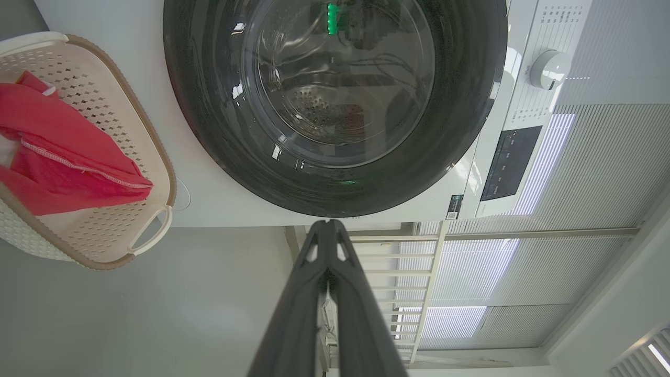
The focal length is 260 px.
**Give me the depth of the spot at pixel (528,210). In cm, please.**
169.3cm

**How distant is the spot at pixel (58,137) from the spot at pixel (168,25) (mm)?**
207mm

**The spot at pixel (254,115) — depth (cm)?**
46.3cm

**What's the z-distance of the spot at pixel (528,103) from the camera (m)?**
0.436m

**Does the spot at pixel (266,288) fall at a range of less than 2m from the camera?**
Yes

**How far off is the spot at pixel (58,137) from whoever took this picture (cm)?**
31.0cm

